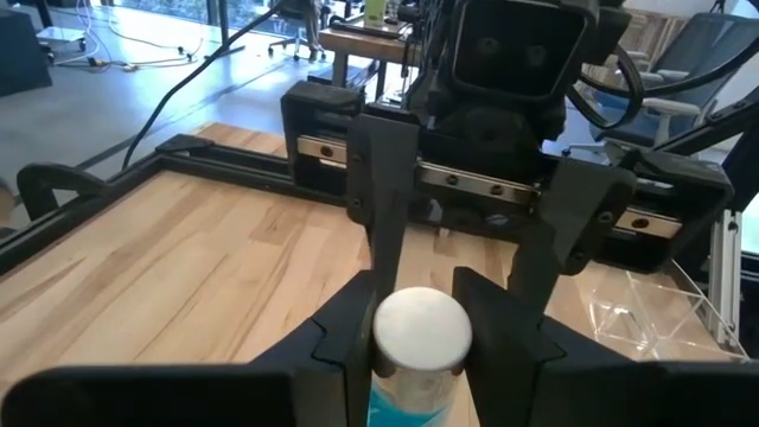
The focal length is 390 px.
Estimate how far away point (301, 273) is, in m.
0.422
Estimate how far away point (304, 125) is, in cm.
17.7
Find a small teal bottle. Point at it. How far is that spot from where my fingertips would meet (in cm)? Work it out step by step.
Where the fingertips would meet: pixel (417, 284), depth ≈ 11.0 cm
Small teal bottle: pixel (422, 326), depth ≈ 8.7 cm
Ahead = object depth − fingertip depth = 8.7 − 11.0 = -2.3 cm
Right of the fingertips ≈ -0.1 cm
Down from the fingertips ≈ 0.6 cm
Straight-line distance = √(ahead² + right² + down²) = √((-2.3)² + (-0.1)² + 0.6²) = 2.4 cm
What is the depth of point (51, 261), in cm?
38.6
